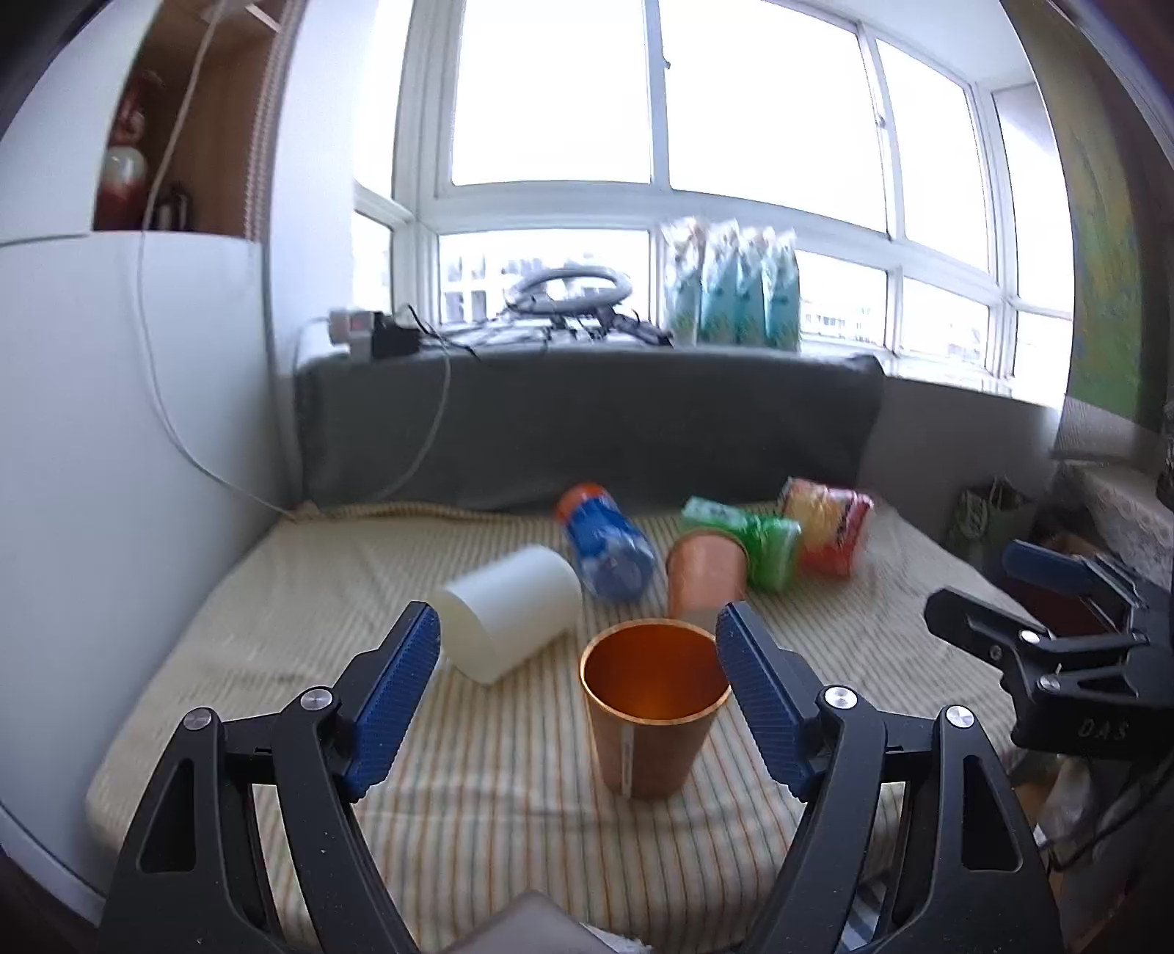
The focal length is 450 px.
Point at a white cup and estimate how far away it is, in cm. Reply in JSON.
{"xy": [513, 613], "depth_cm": 27.8}
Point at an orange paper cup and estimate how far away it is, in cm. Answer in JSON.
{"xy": [652, 707], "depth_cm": 23.4}
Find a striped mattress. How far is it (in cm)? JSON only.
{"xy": [477, 777], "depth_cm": 21.2}
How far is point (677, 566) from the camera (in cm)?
33.9
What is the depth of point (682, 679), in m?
0.222
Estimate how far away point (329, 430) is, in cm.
53.1
